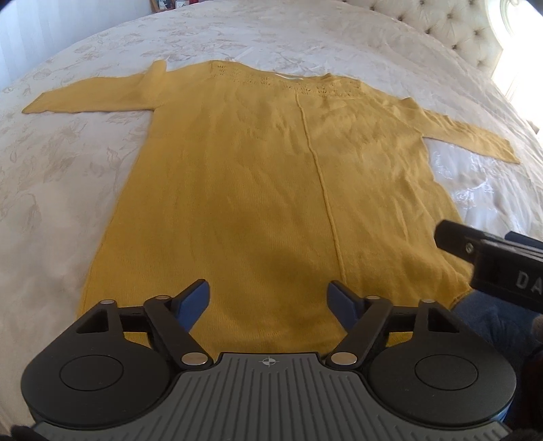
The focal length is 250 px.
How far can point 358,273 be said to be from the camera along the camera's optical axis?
0.189 meters

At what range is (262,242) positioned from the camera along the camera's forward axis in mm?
197

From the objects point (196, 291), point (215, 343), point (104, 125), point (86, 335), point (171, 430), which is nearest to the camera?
point (171, 430)

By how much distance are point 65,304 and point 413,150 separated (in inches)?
17.32

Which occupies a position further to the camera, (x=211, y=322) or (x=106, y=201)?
(x=106, y=201)

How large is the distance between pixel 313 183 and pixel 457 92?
756 millimetres

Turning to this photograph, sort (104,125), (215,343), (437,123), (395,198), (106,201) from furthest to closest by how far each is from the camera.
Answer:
(437,123) > (104,125) > (395,198) > (106,201) > (215,343)

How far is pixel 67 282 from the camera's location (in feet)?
0.523

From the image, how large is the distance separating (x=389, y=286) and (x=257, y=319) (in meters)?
0.108

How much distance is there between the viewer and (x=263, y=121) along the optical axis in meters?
0.291

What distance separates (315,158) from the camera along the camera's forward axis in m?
0.258

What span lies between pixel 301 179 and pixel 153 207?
138 millimetres

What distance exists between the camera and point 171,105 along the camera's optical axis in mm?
301

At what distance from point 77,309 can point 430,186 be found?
0.389 m

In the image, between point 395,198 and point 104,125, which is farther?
point 104,125

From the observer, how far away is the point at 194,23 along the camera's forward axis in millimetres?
590

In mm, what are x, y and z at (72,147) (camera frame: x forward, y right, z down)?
(244, -255, -105)

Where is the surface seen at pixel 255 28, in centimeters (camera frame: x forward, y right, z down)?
(59.3, -3.8, -61.2)

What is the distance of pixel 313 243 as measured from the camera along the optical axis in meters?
0.199

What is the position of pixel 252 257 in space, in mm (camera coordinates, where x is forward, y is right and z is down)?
(190, -11, 22)

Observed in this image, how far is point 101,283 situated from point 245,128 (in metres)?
0.226

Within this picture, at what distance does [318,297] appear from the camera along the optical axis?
179mm

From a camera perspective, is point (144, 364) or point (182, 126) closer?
point (144, 364)
